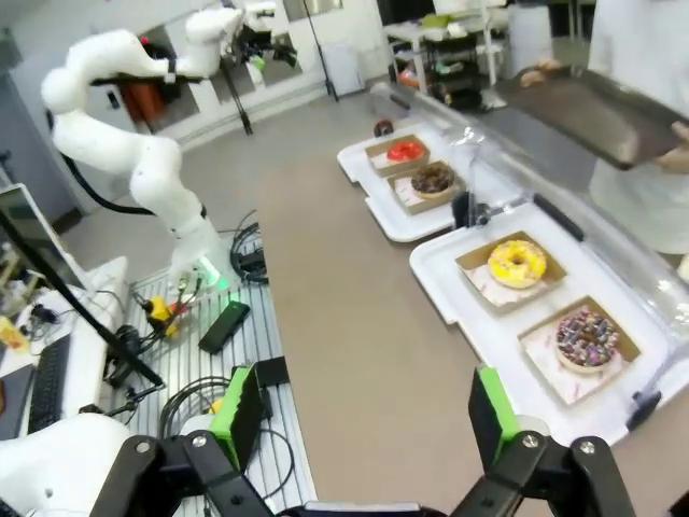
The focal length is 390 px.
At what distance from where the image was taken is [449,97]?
295.2cm

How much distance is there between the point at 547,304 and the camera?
21.73 inches

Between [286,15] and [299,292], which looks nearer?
[299,292]

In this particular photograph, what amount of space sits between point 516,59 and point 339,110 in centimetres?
178.9

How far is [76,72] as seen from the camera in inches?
25.87

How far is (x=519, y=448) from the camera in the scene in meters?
0.086

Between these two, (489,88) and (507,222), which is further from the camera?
(489,88)

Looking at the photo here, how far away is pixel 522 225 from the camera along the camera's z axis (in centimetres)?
68.4

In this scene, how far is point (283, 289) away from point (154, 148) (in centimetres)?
48.1

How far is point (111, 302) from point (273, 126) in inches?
128.27

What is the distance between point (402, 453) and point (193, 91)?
4246 mm

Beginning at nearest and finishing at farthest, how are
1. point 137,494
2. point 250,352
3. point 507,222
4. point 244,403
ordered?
1. point 137,494
2. point 244,403
3. point 507,222
4. point 250,352

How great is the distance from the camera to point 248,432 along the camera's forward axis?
119 mm

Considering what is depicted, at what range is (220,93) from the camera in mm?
3820

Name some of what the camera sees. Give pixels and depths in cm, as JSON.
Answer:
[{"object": "sprinkled donut", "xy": [587, 336], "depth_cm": 45.7}]

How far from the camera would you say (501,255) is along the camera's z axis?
611 mm

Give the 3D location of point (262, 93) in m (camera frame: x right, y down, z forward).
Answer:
(-0.917, -1.919, 3.965)

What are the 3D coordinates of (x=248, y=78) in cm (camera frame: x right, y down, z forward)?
(-105.0, -204.3, 380.8)
